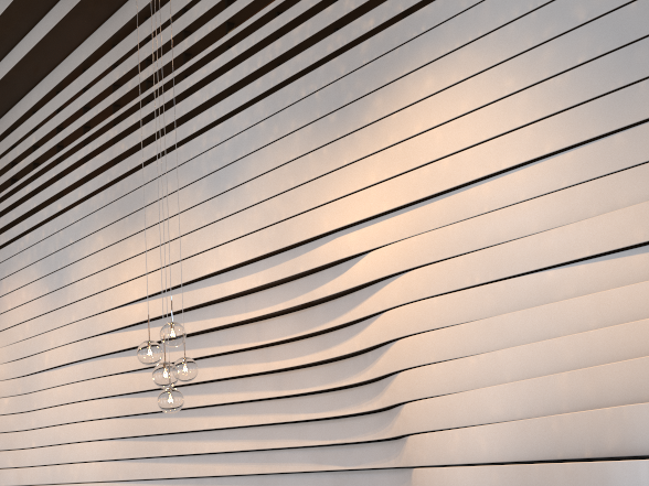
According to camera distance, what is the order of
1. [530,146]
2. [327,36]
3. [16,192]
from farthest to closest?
[16,192], [327,36], [530,146]

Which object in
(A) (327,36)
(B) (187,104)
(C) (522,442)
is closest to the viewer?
(C) (522,442)

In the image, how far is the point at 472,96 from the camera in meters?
5.17

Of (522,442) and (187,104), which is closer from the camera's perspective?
(522,442)

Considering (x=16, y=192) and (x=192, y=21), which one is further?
(x=16, y=192)

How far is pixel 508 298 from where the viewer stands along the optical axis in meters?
4.82

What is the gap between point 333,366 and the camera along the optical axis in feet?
20.9

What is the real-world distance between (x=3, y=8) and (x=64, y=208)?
179cm

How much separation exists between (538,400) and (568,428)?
1.70 feet

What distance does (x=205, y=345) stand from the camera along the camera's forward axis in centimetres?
723

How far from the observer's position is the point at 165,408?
599 cm

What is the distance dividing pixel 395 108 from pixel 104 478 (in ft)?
14.2

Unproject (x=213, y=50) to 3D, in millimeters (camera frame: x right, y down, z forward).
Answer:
(-807, -1379, 7264)

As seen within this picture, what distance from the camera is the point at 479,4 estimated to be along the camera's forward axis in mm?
5214

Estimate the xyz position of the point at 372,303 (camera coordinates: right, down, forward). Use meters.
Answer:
(0.28, 0.36, 5.72)

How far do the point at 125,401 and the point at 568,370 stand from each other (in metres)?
4.69

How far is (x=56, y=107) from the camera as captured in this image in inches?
376

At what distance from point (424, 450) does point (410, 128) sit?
1767 millimetres

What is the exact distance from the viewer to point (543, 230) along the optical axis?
4.72 m

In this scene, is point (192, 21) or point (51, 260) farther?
point (51, 260)

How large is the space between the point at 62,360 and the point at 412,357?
14.7 ft

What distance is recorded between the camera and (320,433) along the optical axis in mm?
6701

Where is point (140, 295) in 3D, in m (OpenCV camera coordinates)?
(-1.46, 0.42, 7.71)
